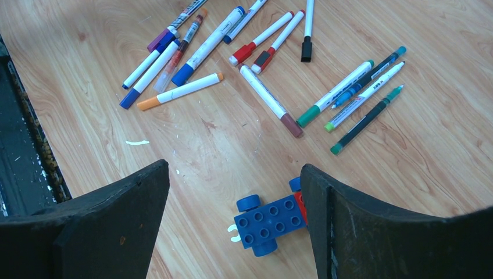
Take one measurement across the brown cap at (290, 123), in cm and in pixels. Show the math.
Actual size ≈ 3.2 cm
Edges: (283, 115), (300, 135)
Apparent size = √((300 − 283)² + (135 − 115)²) = 26 px
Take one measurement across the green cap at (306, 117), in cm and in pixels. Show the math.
Actual size ≈ 3.1 cm
Edges: (299, 124), (318, 107)
Apparent size = √((318 − 299)² + (124 − 107)²) = 25 px
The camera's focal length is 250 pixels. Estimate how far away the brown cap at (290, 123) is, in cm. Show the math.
Distance from the camera = focal length × actual size / apparent size = 250 × 3.2 / 26 = 30.8 cm
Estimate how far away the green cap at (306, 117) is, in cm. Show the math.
Distance from the camera = focal length × actual size / apparent size = 250 × 3.1 / 25 = 31.0 cm
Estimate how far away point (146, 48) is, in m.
0.368
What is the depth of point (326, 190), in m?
0.100
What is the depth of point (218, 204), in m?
0.299
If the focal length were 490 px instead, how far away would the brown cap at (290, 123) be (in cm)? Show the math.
Distance from the camera = focal length × actual size / apparent size = 490 × 3.2 / 26 = 60.3 cm
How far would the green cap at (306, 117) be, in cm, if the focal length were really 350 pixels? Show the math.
Distance from the camera = focal length × actual size / apparent size = 350 × 3.1 / 25 = 43.4 cm
